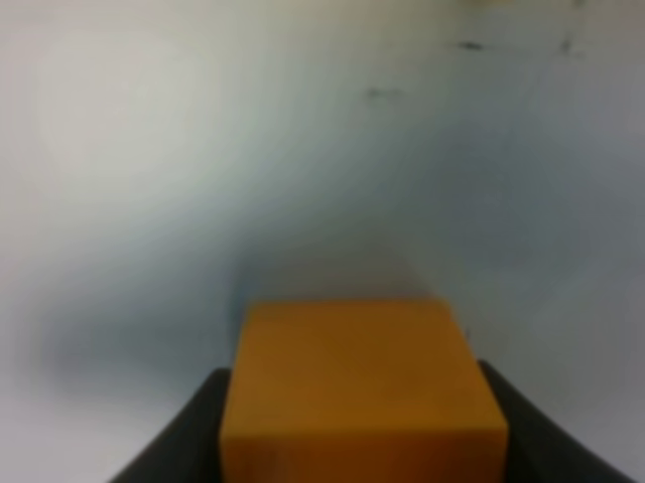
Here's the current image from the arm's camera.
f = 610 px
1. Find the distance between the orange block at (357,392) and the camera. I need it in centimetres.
9.7 cm.
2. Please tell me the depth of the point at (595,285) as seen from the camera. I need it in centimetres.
12.8 cm.
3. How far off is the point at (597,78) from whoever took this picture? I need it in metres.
0.112 m.
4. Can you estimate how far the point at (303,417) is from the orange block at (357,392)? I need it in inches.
0.4 in.
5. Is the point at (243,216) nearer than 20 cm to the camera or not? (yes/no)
Yes.
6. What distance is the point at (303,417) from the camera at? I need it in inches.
3.6 in.
